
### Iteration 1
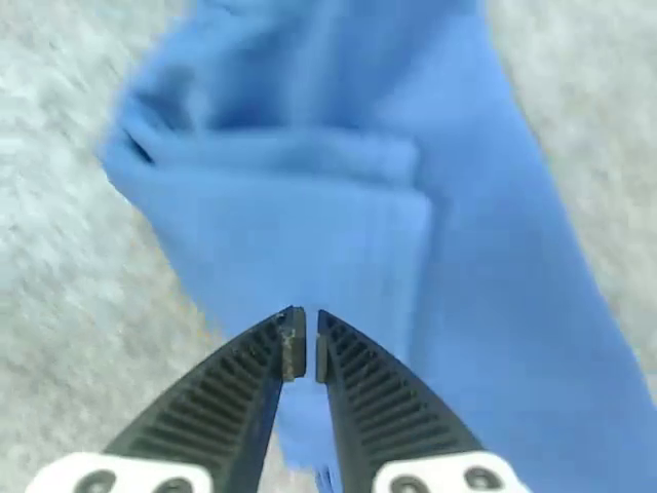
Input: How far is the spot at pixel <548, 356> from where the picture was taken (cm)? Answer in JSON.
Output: {"result_cm": 18.6}
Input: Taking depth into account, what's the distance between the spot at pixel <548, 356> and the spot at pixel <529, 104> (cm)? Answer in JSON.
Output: {"result_cm": 9.9}
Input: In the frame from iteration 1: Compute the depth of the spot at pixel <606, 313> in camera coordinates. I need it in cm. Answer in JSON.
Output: {"result_cm": 17.9}
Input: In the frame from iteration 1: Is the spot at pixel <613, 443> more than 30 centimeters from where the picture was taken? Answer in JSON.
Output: {"result": false}

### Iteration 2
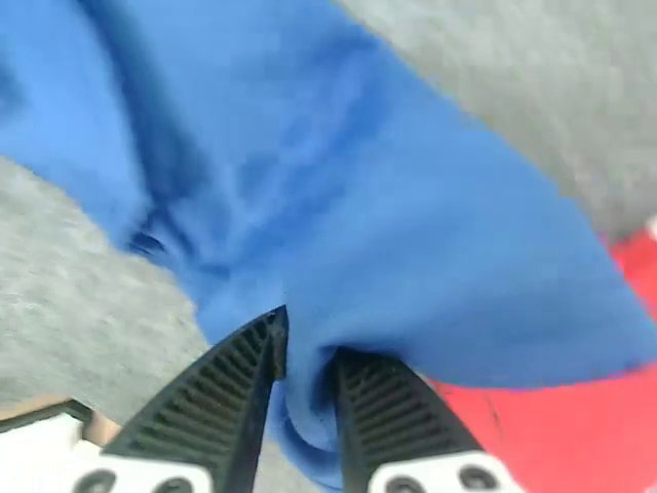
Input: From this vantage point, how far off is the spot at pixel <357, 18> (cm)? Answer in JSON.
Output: {"result_cm": 19.7}
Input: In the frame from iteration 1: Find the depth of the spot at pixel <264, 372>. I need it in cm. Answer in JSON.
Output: {"result_cm": 10.4}
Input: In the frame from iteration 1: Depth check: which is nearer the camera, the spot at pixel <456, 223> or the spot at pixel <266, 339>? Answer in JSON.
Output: {"result": "spot at pixel <266, 339>"}

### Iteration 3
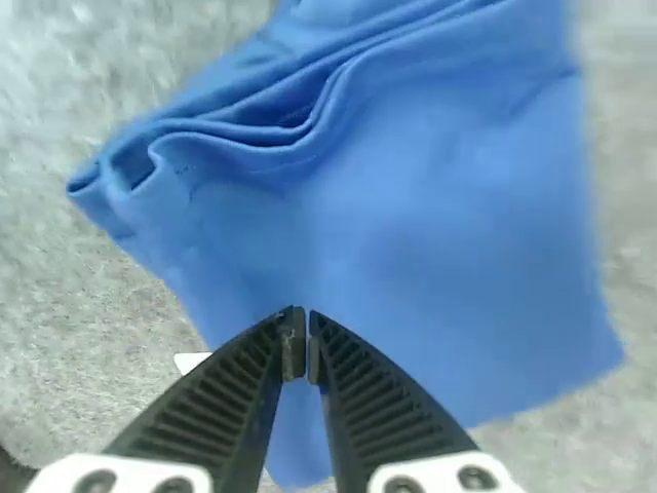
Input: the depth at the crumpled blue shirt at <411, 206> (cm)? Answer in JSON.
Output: {"result_cm": 16.3}
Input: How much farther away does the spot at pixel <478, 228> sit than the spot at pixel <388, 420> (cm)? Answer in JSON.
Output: {"result_cm": 7.6}
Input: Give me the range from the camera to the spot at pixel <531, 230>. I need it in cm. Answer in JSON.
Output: {"result_cm": 16.7}

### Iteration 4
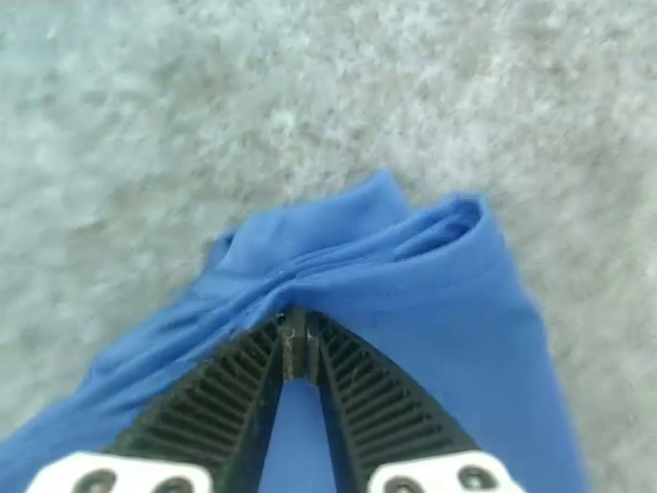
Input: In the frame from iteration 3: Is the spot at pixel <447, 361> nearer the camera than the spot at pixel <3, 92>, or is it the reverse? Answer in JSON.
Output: {"result": "spot at pixel <3, 92>"}
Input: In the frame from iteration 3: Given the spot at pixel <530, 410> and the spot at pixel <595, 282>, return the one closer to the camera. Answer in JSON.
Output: {"result": "spot at pixel <595, 282>"}
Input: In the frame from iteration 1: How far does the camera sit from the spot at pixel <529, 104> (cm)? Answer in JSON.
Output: {"result_cm": 15.0}
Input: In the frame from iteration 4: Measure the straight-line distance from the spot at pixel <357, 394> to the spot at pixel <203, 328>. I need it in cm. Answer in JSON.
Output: {"result_cm": 5.0}
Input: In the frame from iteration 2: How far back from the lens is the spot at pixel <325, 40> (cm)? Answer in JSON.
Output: {"result_cm": 18.8}
